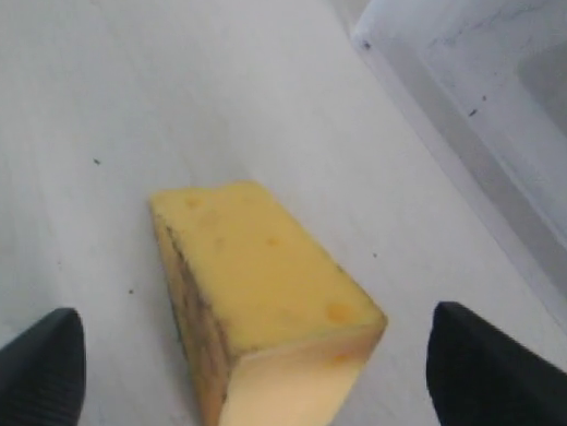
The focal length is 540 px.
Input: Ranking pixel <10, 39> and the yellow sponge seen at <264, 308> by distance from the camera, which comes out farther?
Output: pixel <10, 39>
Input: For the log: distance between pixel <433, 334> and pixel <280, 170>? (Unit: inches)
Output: about 2.8 inches
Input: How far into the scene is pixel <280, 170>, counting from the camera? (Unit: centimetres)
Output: about 16.9 centimetres
